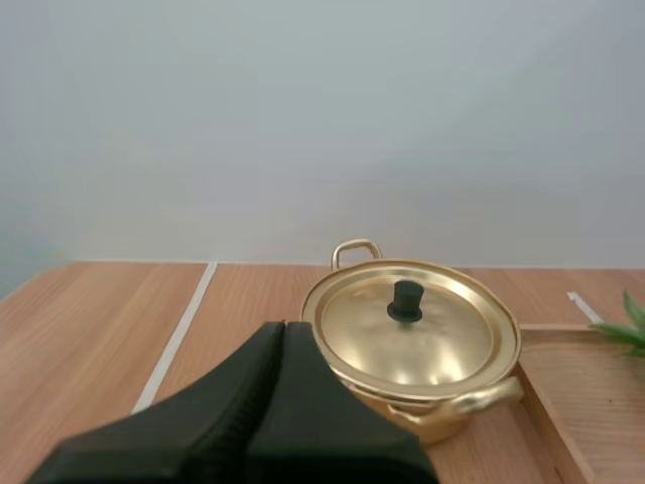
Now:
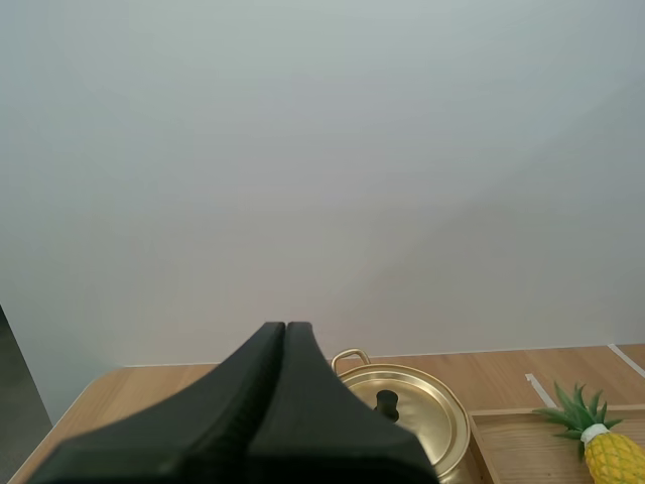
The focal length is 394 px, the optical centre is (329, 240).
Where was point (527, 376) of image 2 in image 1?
[570, 295]
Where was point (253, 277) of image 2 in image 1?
[239, 151]
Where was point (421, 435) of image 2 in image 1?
[450, 339]
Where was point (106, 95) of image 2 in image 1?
out of view
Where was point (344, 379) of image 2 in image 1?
[349, 273]
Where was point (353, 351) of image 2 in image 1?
[361, 242]
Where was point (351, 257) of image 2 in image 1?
[365, 131]
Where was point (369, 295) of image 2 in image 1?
[384, 185]
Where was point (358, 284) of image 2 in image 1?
[371, 169]
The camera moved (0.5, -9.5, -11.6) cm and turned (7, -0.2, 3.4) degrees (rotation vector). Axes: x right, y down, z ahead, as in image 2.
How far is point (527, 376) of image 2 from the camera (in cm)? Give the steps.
Same point in image 1: (570, 295)
Lens distortion: small
Without the rotation = (570, 295) rotated by (-7, 0.2, -3.4) degrees = (582, 330)
Parallax in x = 582 - 527 = 55 px
Pixels from centre = 582 - 329 = 253 px
Depth = (focal length × move right - pixels from centre × move ahead) / parallax = (394 × 0.5 - 253 × (-11.6)) / 55 = (197 - (-2934.8)) / 55 = 3131.8 / 55 = 56.9 cm
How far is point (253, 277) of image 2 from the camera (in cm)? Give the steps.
Same point in image 1: (239, 151)
Lens distortion: small
Without the rotation = (239, 151) rotated by (-7, 0.2, -3.4) degrees = (239, 206)
Parallax in y = 206 - 277 = -71 px
Pixels from centre = 206 - 240 = -34 px
Depth = (focal length × move down - pixels from centre × move ahead) / parallax = (394 × (-9.5) - (-34) × (-11.6)) / (-71) = (-3743 - 394.4) / (-71) = -4137.4 / (-71) = 58.3 cm
